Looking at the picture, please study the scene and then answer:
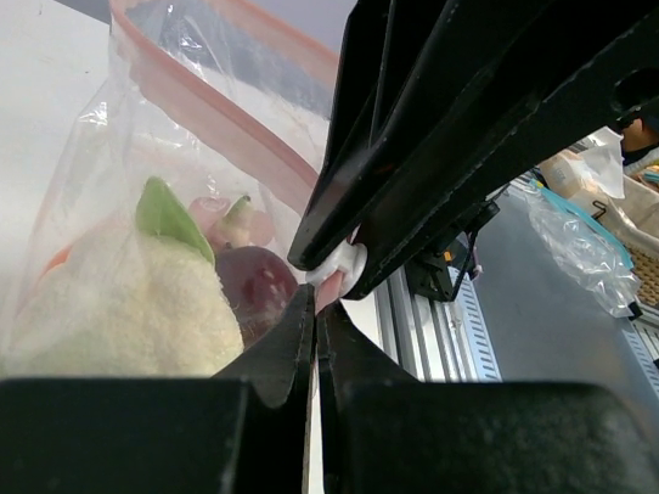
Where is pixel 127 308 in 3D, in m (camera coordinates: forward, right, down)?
(0.209, -0.090, 0.027)

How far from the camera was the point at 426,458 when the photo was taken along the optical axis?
3.0 centimetres

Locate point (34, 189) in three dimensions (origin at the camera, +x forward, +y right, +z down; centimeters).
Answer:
(43.4, -27.5, -5.4)

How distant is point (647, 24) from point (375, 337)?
0.463 metres

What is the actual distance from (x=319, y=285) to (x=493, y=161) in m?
0.053

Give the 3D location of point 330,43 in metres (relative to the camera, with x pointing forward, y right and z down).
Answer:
(0.778, 0.001, -0.339)

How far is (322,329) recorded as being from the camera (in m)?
0.108

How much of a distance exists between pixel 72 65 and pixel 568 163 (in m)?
0.964

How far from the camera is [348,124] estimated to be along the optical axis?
12.7 cm

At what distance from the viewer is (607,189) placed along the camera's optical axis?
1.052m

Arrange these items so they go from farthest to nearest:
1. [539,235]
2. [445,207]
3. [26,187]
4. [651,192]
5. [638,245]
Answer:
1. [651,192]
2. [638,245]
3. [539,235]
4. [26,187]
5. [445,207]

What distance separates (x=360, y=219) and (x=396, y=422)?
0.264ft

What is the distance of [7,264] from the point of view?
1.239ft

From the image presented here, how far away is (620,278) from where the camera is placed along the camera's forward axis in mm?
835

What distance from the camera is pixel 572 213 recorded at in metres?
0.884

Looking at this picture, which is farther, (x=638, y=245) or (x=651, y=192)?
(x=651, y=192)

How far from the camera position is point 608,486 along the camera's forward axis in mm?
30

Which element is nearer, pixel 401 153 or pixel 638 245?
pixel 401 153

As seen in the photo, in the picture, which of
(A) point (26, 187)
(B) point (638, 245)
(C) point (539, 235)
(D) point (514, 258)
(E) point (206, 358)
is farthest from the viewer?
(B) point (638, 245)

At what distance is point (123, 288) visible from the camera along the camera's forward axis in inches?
8.38

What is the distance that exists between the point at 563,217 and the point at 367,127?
2.858 feet

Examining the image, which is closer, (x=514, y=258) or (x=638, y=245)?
(x=514, y=258)

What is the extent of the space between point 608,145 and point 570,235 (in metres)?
0.358
